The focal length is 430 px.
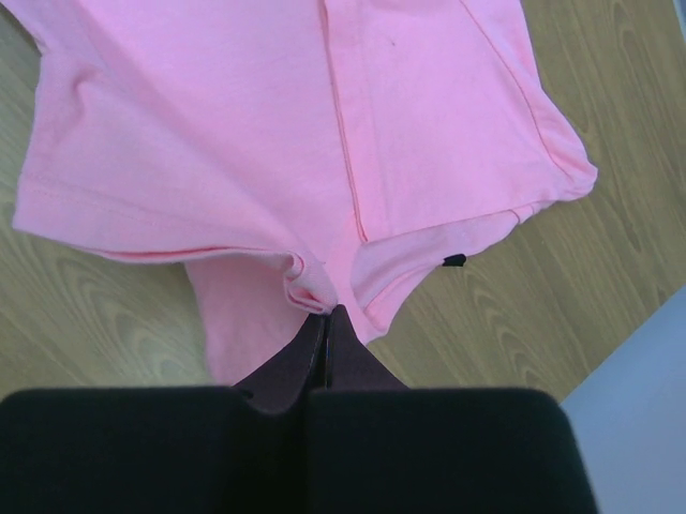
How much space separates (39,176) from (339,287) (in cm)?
19.1

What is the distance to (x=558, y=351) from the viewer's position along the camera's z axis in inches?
15.63

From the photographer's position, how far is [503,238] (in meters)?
0.35

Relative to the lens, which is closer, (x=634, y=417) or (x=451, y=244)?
(x=451, y=244)

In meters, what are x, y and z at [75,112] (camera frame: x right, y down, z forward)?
(-0.145, -0.079, 0.226)

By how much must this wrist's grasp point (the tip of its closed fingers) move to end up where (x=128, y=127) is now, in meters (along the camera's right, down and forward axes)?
(-0.112, -0.091, 0.078)

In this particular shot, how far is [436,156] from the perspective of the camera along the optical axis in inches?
12.53

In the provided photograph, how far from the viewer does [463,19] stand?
12.04 inches

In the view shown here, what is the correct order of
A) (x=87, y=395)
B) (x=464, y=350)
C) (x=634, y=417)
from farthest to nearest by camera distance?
(x=634, y=417) > (x=464, y=350) > (x=87, y=395)

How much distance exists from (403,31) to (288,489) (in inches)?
12.02

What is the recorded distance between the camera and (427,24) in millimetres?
298

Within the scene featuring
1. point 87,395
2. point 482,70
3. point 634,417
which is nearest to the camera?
point 87,395

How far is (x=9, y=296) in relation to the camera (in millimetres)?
243

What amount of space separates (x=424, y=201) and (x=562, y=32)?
18.1 centimetres

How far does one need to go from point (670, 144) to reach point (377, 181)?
1.009 feet

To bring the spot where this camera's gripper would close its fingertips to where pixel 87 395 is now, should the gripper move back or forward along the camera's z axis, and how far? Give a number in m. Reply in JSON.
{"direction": "back", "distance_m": 0.115}

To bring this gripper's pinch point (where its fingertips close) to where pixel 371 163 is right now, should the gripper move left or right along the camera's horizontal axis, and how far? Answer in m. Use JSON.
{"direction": "right", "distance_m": 0.024}

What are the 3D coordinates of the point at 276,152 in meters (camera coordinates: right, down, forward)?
(-0.045, -0.070, 0.277)

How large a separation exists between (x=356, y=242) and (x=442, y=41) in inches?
6.22

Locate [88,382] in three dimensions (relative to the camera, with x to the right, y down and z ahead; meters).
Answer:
(-0.162, 0.078, 0.265)

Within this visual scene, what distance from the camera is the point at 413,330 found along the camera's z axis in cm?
33.9

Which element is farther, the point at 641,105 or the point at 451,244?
the point at 641,105

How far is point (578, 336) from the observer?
0.40m

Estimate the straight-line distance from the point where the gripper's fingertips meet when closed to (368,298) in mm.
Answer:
170

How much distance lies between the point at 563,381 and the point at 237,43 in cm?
40.2

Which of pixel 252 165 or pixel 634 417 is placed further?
pixel 634 417

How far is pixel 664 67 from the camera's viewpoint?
1.249ft
